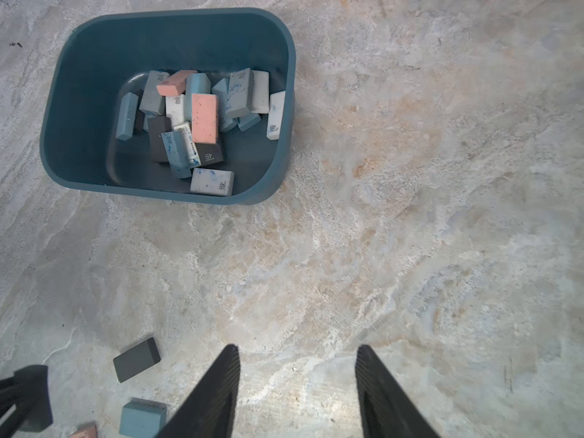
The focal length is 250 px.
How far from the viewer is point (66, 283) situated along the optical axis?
298mm

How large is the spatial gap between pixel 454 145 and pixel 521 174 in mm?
62

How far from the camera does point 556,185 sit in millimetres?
210

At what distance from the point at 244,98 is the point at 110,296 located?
0.252m

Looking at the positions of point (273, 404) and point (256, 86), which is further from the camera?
point (256, 86)

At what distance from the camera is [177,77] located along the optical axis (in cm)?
27.2

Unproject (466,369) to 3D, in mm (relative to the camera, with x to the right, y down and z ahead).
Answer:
(151, 121, 207)

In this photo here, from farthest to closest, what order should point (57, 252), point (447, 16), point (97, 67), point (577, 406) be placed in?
point (57, 252) > point (97, 67) > point (447, 16) > point (577, 406)

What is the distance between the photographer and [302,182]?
25.6 cm

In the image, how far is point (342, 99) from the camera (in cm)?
25.8

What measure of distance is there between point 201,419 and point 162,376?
25.1 centimetres

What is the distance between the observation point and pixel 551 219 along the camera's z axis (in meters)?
0.208

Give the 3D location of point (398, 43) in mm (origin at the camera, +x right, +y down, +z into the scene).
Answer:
(112, -171, 254)

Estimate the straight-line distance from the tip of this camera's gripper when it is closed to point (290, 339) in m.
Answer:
0.156

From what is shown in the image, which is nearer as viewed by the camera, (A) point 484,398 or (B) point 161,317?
(A) point 484,398

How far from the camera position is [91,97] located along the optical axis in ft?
0.919

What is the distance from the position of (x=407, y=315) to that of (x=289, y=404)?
13.5cm

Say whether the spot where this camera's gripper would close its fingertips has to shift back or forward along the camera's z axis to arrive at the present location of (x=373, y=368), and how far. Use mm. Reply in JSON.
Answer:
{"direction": "back", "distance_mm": 18}

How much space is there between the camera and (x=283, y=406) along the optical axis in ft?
0.766

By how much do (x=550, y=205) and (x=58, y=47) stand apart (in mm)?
604

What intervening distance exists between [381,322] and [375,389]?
169 millimetres

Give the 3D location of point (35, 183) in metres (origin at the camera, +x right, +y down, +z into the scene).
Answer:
(-0.329, -0.043, 0.327)

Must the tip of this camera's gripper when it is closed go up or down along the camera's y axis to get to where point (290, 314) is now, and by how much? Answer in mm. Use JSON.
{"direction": "down", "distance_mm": 37}

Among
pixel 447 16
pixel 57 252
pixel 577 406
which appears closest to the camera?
pixel 577 406

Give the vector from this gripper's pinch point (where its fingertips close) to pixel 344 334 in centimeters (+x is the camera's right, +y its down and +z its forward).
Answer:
(4.6, 5.1, 13.5)

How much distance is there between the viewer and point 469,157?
0.227 metres
